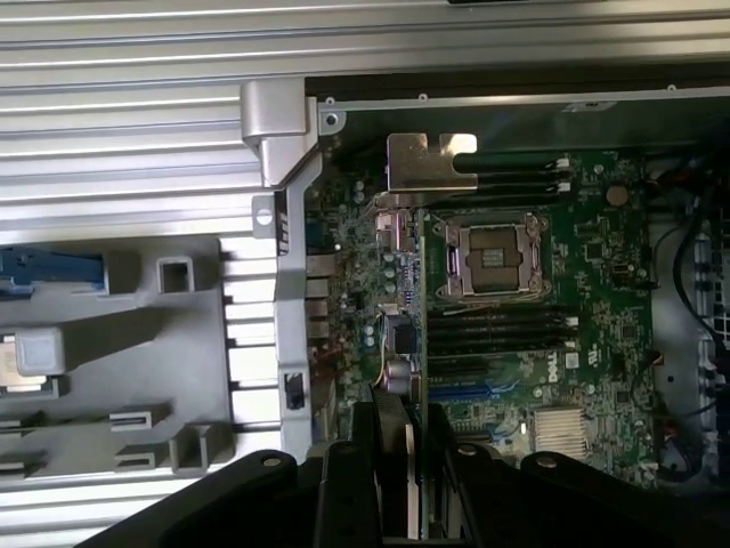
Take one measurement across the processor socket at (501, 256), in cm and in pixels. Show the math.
Real size: about 8.1 cm
Endpoints: (448, 257), (540, 256)
Size in the image = sqrt((540 - 448)^2 + (257 - 256)^2) = 92 px
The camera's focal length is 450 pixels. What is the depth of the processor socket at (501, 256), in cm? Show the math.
Distance from the camera = focal length * real size / size in the image = 450 * 8.1 / 92 = 39.6 cm
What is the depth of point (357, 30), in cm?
40.6
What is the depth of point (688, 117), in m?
0.29
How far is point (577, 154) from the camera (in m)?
0.39
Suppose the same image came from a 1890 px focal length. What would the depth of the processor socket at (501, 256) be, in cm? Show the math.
Distance from the camera = focal length * real size / size in the image = 1890 * 8.1 / 92 = 166.4 cm
